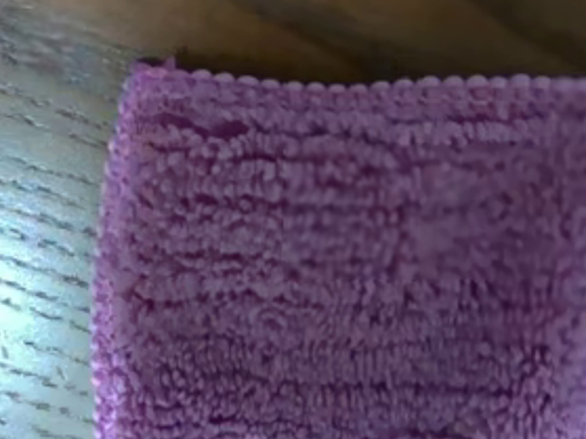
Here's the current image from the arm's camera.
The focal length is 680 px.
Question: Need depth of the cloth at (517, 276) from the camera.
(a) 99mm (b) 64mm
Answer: (a)

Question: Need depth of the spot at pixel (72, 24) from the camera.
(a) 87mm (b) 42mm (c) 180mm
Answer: (a)

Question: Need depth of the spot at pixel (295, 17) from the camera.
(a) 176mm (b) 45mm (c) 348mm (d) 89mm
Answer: (d)

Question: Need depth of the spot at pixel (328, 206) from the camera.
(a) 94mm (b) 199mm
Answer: (a)

